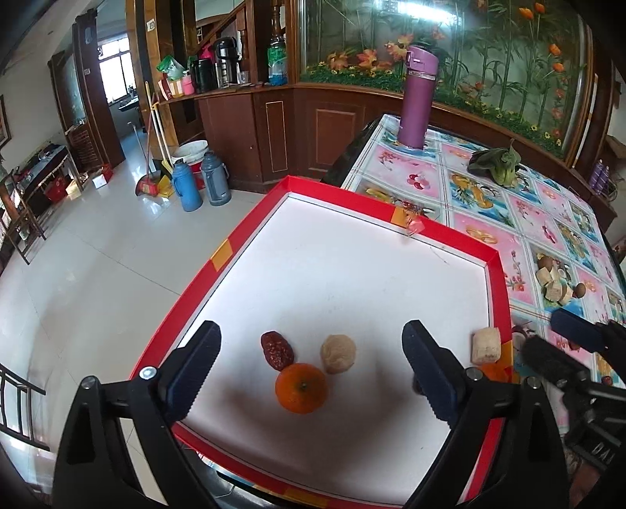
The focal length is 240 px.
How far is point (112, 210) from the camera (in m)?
1.59
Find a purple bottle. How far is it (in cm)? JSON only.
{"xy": [419, 102], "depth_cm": 37.1}
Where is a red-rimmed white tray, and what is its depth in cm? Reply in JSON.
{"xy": [250, 231], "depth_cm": 22.5}
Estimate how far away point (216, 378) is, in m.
0.15
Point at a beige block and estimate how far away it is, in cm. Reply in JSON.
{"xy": [486, 345], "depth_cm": 14.9}
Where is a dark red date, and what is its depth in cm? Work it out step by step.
Pixel: (277, 351)
Edges: (264, 357), (288, 342)
Apparent span = √((288 - 264)² + (357 - 342)²) = 28 px
True span ≈ 1.9 cm
Distance from the camera = focal length · true span / apparent span = 240 · 1.9 / 28 = 16.3 cm
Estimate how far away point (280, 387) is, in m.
0.13
